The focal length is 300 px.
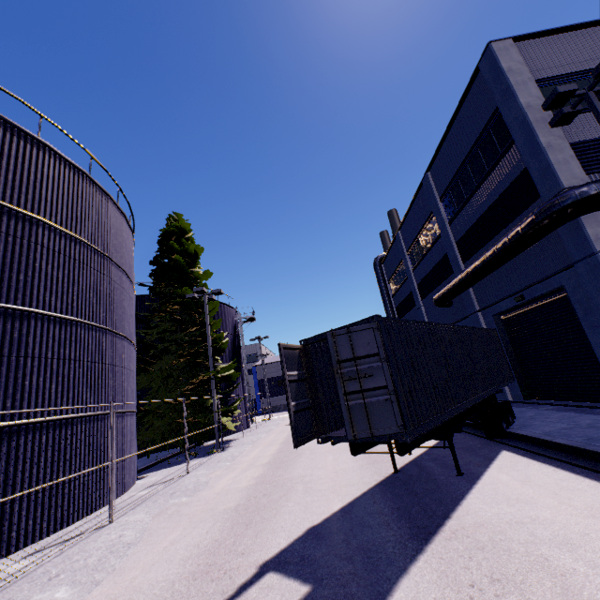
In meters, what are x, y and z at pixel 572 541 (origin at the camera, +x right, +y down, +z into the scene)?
(3.71, 3.29, 4.09)

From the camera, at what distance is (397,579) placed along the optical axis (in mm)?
3965

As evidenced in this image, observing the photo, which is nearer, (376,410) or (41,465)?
(376,410)

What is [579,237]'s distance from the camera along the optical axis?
10.4 meters

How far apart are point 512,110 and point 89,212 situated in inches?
690

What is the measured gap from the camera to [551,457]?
23.6 ft

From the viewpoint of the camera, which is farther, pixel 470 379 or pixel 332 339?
pixel 470 379

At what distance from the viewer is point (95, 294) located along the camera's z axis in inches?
444

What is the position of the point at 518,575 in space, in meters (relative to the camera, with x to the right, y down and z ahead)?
(2.67, 3.35, 3.65)

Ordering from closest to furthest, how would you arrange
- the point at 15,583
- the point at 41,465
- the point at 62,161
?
the point at 15,583, the point at 41,465, the point at 62,161

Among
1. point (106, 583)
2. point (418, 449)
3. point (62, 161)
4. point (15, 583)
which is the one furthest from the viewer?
point (62, 161)

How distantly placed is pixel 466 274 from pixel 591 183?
6625 millimetres

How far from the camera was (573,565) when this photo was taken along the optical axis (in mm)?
3643

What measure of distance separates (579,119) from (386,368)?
45.0 ft

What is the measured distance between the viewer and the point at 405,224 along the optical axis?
26469mm

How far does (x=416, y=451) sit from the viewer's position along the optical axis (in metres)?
10.1

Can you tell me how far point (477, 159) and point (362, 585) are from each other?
17965 millimetres

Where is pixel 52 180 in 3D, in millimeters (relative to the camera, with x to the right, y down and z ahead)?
(-8640, -4180, 10492)

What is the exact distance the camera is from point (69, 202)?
36.0ft

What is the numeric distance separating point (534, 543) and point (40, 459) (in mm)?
11087

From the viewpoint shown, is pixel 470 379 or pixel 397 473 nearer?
pixel 397 473

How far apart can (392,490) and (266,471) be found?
18.7 ft

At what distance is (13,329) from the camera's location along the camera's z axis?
326 inches
